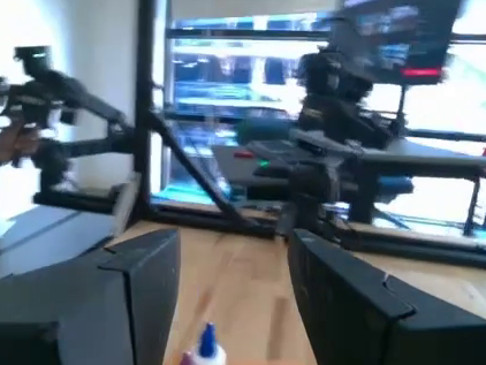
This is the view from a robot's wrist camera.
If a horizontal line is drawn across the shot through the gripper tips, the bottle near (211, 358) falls below it.
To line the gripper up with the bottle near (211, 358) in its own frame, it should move 0.6 centimeters to the left and 15.4 centimeters down.
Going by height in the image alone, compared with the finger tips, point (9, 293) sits lower.
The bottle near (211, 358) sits 18.6 centimeters from the gripper's fingertips.
